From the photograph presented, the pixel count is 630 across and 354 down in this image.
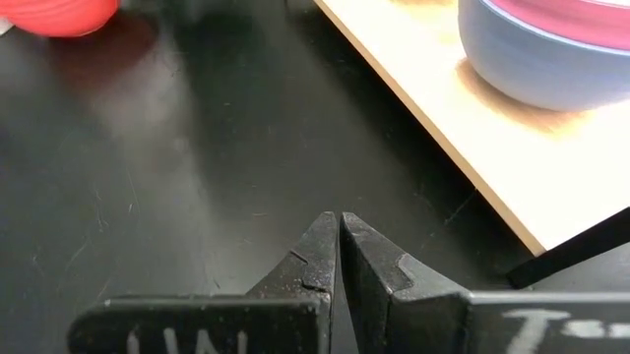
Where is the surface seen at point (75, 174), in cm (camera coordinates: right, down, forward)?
(-20.6, -0.4, 27.3)

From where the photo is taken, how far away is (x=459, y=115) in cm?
22.8

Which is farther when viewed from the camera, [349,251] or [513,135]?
[513,135]

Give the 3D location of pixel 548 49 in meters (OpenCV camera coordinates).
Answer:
(0.119, -0.066, 0.163)

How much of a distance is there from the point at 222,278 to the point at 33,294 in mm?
132

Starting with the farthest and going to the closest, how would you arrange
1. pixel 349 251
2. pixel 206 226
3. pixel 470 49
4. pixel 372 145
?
pixel 372 145, pixel 206 226, pixel 470 49, pixel 349 251

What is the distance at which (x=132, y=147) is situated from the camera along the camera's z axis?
285 millimetres

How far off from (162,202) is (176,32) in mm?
231

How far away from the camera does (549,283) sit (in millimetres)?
205

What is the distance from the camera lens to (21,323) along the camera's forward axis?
21.0 cm

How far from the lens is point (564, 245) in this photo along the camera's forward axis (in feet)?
0.524

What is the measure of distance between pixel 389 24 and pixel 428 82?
81 millimetres

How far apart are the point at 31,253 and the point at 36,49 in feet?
0.908

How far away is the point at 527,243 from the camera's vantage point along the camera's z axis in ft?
0.604

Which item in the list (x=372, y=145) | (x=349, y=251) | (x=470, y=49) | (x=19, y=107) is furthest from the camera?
(x=19, y=107)

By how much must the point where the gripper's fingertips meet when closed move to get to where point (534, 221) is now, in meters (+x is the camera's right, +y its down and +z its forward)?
(0.114, 0.006, 0.073)

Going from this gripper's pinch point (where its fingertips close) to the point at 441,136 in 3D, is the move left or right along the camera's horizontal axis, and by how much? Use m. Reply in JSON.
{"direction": "right", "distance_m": 0.077}

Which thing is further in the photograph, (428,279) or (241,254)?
(241,254)

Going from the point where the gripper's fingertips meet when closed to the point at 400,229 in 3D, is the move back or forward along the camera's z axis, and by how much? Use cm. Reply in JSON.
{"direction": "forward", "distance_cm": 12.1}

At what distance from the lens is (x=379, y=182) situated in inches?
9.92

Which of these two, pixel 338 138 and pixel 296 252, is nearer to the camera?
pixel 296 252

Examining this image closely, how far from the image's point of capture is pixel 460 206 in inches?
9.36

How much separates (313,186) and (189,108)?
5.90 inches

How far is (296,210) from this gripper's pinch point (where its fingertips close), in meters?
0.136

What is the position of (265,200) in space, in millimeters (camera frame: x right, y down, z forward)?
(-39, 17, 249)

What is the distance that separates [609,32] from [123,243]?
312 mm

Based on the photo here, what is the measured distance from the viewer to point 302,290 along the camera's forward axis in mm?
60
